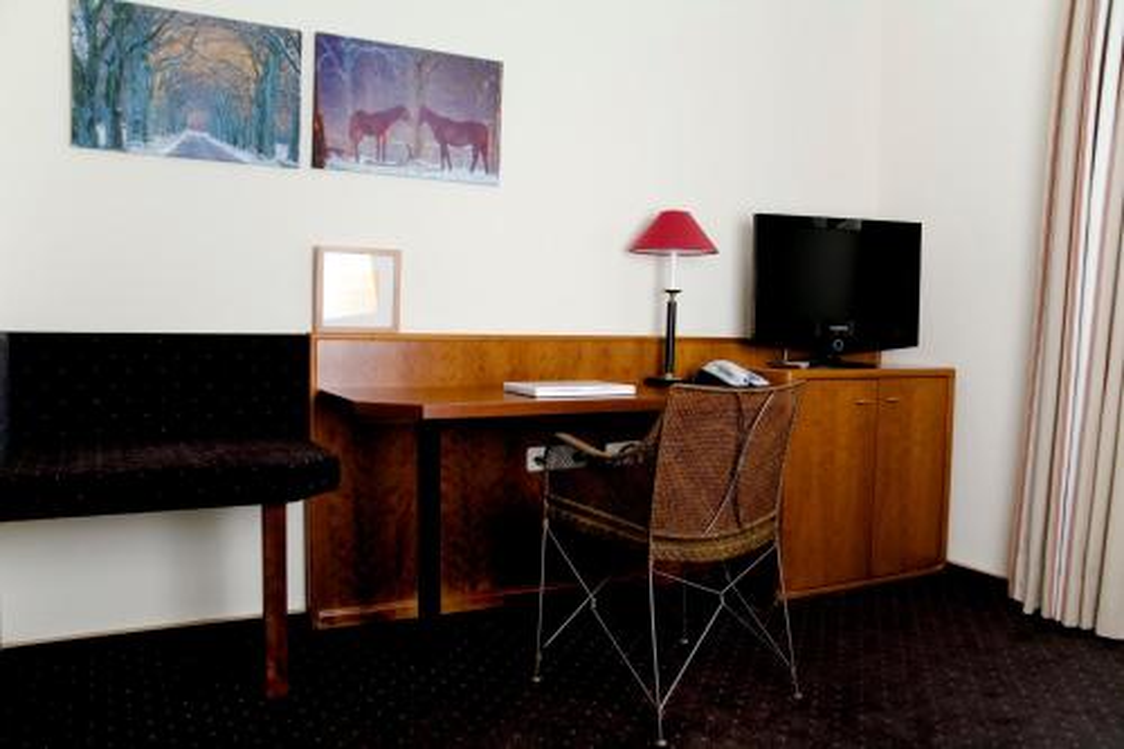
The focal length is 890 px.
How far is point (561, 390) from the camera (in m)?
2.629
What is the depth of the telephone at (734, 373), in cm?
297.1
